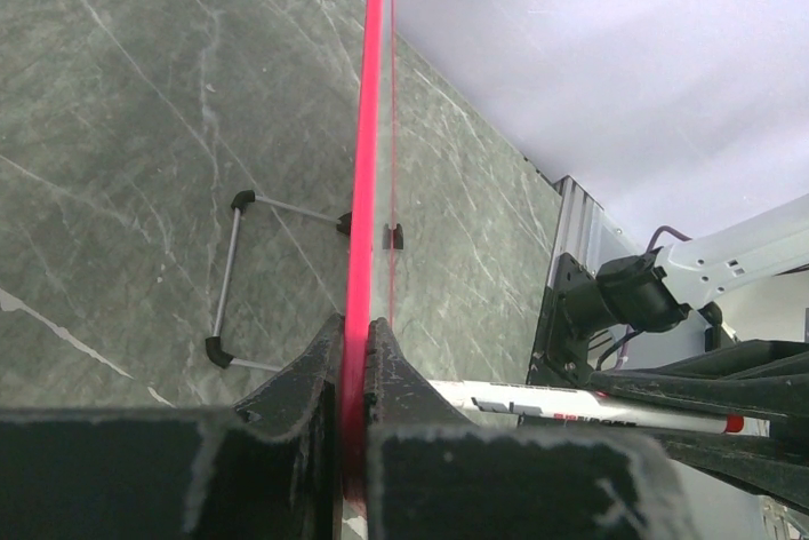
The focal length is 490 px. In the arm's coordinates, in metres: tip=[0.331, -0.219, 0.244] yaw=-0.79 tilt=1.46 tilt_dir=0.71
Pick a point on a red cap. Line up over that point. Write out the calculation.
Red cap: pixel (734, 420)
Going straight down, the gripper lands at: (168, 452)
Gap right in the picture ≈ 0.120 m
Gap up in the picture ≈ -0.019 m (as if seen from straight overhead; perspective puts the point's pixel above the landing spot)
Picture right, in the arm's axes = (cos(yaw), sin(yaw)) = (cos(-0.79), sin(-0.79)) = (0.704, -0.710)
Picture up, in the arm's axes = (-sin(yaw), cos(yaw)) = (0.710, 0.704)
Move = gap right × picture right + gap up × picture up = 0.120 × (0.704, -0.710) + (-0.019) × (0.710, 0.704) = (0.071, -0.099) m
Goal = tip + move = (0.331, -0.219) + (0.071, -0.099) = (0.402, -0.318) m
Length of the move = √(0.071² + (-0.099)²) = 0.122 m
Lined up before the move (within 0.02 m)? 0.122 ≥ 0.02, so no
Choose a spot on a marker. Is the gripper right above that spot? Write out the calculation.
Marker: pixel (576, 405)
Going straight down, the gripper lands at: (168, 452)
Gap right in the picture ≈ 0.076 m
Gap up in the picture ≈ -0.015 m (as if seen from straight overhead; perspective puts the point's pixel above the landing spot)
Picture right, in the arm's axes = (cos(yaw), sin(yaw)) = (cos(-0.79), sin(-0.79)) = (0.704, -0.710)
Picture up, in the arm's axes = (-sin(yaw), cos(yaw)) = (0.710, 0.704)
Move = gap right × picture right + gap up × picture up = 0.076 × (0.704, -0.710) + (-0.015) × (0.710, 0.704) = (0.043, -0.065) m
Goal = tip + move = (0.331, -0.219) + (0.043, -0.065) = (0.374, -0.284) m
Length of the move = √(0.043² + (-0.065)²) = 0.078 m
Lined up (within 0.02 m)? 0.078 ≥ 0.02, so no
